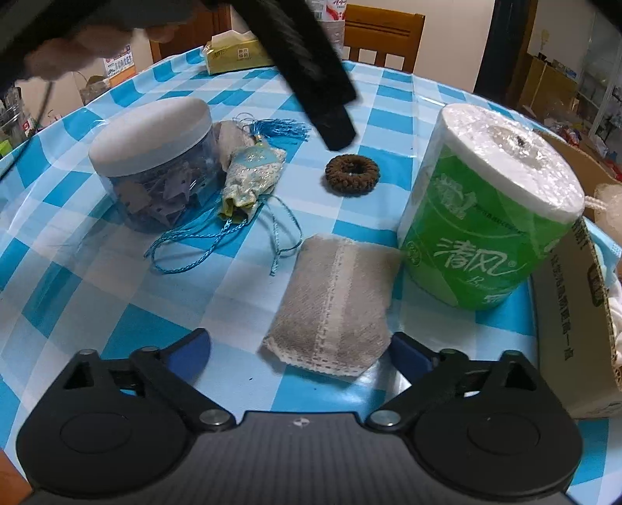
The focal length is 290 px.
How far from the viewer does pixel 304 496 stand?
0.117 feet

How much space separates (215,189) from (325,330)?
0.152 meters

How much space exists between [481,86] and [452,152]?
3.986m

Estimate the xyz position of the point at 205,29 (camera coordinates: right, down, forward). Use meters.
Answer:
(-0.703, -1.723, 1.482)

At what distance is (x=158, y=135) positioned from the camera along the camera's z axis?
160 millimetres

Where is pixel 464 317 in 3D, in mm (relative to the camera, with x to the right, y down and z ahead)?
(106, 33, 166)

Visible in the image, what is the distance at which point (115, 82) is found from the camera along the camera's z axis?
0.346m

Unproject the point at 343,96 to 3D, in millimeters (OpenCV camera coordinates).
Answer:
(16, -65, 96)

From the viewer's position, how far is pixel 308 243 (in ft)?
0.595

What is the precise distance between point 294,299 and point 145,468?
11.8 cm

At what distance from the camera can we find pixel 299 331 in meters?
0.139

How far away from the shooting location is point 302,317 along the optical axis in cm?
14.0

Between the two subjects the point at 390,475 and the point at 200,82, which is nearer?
the point at 390,475

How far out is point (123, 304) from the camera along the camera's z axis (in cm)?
16.7

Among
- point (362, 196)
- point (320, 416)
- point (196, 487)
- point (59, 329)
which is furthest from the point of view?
point (362, 196)

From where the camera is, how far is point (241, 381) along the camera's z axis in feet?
0.472

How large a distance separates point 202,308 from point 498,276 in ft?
0.572

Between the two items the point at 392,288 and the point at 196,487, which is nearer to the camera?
the point at 196,487

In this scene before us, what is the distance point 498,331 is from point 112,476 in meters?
0.209

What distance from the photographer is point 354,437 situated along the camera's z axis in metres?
0.050

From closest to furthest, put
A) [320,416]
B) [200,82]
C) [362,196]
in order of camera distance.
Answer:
[320,416] < [362,196] < [200,82]

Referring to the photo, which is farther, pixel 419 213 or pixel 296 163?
pixel 296 163

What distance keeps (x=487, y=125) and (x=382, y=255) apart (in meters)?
0.104
